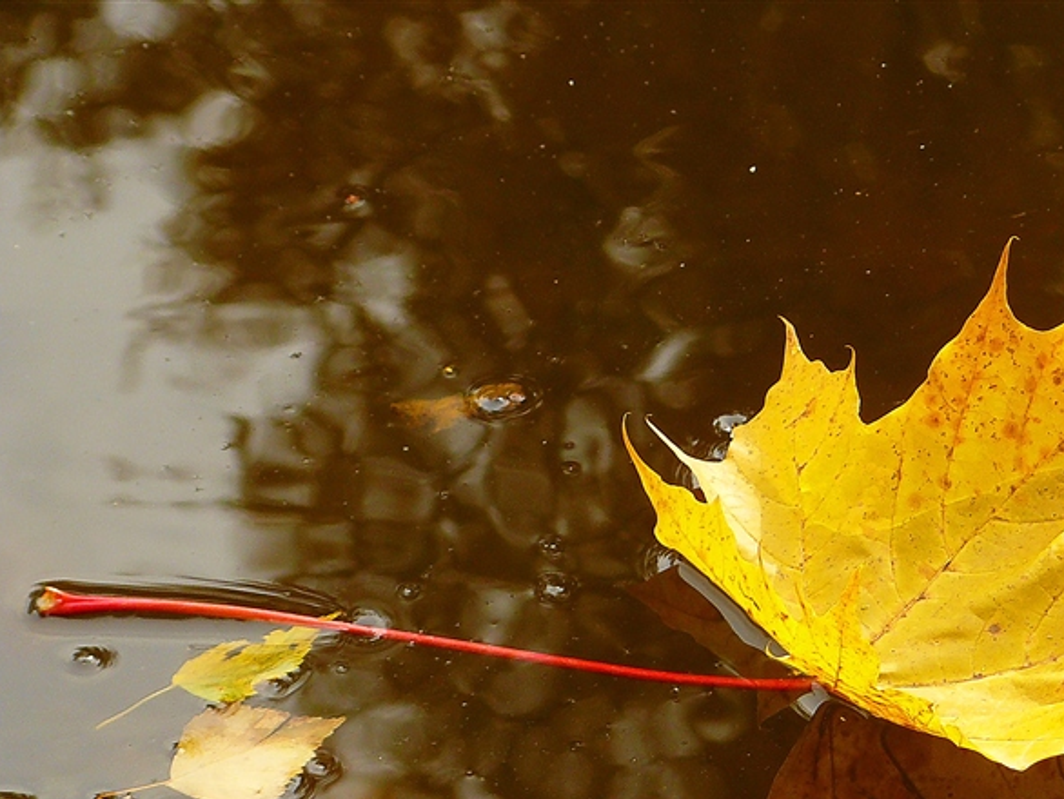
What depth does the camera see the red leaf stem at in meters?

0.338 m.

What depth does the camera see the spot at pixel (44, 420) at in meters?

0.364 m.

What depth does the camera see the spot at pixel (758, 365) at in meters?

0.370 m.

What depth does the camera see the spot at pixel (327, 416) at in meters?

0.365 m.

